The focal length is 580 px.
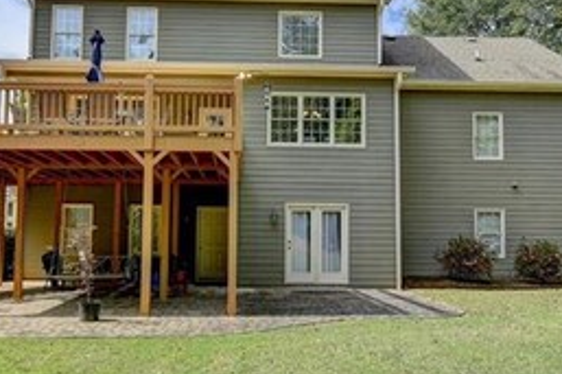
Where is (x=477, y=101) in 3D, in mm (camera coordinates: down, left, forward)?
(-2248, -5122, 15973)

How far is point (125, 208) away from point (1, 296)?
12.7 feet

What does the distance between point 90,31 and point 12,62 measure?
84.2 inches

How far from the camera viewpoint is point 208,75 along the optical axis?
14.2 meters

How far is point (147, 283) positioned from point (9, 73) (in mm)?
7423

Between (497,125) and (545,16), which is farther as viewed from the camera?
(545,16)

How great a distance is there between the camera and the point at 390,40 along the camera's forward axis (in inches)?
724

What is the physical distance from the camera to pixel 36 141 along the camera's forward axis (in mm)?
8907

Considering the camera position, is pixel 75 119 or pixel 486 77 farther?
pixel 486 77

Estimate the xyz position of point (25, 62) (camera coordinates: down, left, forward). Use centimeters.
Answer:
(-293, 607, 1331)

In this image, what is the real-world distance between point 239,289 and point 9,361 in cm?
728

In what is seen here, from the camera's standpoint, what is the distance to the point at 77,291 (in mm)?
12328

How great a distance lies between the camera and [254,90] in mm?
14176

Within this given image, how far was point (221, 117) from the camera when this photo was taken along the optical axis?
9.53 m

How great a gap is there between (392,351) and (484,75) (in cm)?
1139

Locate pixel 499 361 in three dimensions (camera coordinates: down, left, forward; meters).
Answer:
(1.86, -2.29, 6.39)

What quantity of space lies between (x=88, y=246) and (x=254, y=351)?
8543 mm

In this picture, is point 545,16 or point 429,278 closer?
point 429,278

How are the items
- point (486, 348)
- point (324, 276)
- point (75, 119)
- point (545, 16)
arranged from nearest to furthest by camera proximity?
point (486, 348) < point (75, 119) < point (324, 276) < point (545, 16)

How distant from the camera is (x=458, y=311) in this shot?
10025mm

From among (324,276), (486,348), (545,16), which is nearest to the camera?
(486,348)

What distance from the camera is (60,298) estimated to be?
36.7 ft

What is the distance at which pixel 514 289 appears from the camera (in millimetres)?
13523
